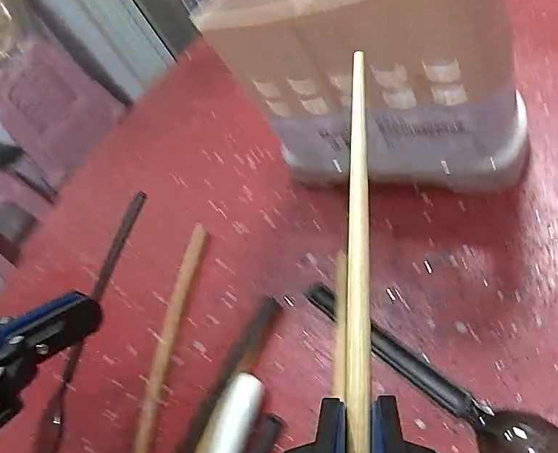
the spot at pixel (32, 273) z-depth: 44.7 cm
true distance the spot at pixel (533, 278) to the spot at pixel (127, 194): 36.5 cm
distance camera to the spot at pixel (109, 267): 36.2 cm
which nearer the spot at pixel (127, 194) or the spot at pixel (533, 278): The spot at pixel (533, 278)
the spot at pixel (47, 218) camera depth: 51.5 cm
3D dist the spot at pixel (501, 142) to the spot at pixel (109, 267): 31.0 cm
